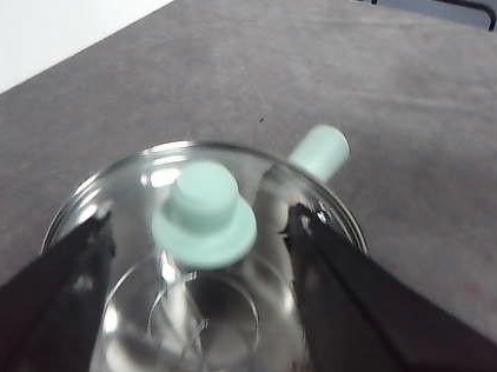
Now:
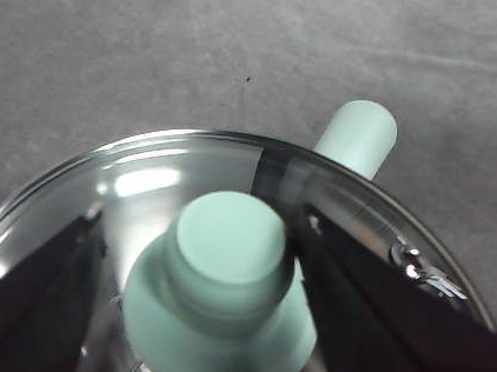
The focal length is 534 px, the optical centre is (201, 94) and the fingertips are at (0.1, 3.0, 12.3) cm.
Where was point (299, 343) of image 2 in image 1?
[245, 238]
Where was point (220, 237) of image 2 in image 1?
[201, 183]
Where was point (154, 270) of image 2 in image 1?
[168, 207]
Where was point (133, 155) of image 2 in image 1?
[162, 159]
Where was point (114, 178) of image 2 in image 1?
[151, 174]
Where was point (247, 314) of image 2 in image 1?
[214, 219]
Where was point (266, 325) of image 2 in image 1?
[226, 229]
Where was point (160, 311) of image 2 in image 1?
[172, 224]
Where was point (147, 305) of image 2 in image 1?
[165, 222]
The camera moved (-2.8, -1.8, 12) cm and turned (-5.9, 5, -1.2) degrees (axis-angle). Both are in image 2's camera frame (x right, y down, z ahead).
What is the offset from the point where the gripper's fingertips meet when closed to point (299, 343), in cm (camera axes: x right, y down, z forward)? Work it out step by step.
In image 1: (245, 238)
Lens distortion: small
Without the rotation = (245, 238) rotated by (5.9, -5, 1.2) degrees = (195, 180)
Shift in y = 180 - 343 = -163 px
Pixels from centre = 180 - 94 = 86 px
Depth = (focal length * move down - pixels from centre * move ahead) / shift = (534 * (-1.8) - 86 * 12) / (-163) = (-961.2 - 1032) / (-163) = -1993.2 / (-163) = 12.2 cm
Right of the camera = (x - centre x) * depth / focal length = (299 - 201) * 12.2 / 534 = 2.2 cm
Down from the camera = (y - centre y) * depth / focal length = (343 - 94) * 12.2 / 534 = 5.7 cm
From the fingertips = (right, down, depth) - fingertips = (2.2, 5.7, 12.2) - (0.1, 3.0, 12.3) = (2.1, 2.7, -0.1) cm
Is that point where the fingertips would close? no
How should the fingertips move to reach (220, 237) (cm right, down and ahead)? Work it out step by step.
In image 1: (201, 183)
Lens distortion: small
Without the rotation = (201, 183) rotated by (5.9, -5, 1.2) degrees = (153, 127)
Shift in y = 127 - 237 = -110 px
Pixels from centre = 127 - 94 = 33 px
Depth = (focal length * move down - pixels from centre * move ahead) / shift = (534 * (-1.8) - 33 * 12) / (-110) = (-961.2 - 396) / (-110) = -1357.2 / (-110) = 12.3 cm
Right of the camera = (x - centre x) * depth / focal length = (220 - 201) * 12.3 / 534 = 0.4 cm
Down from the camera = (y - centre y) * depth / focal length = (237 - 94) * 12.3 / 534 = 3.3 cm
From the fingertips = (right, down, depth) - fingertips = (0.4, 3.3, 12.3) - (0.1, 3.0, 12.3) = (0.3, 0.3, 0.0) cm
Is that point where the fingertips would close? yes
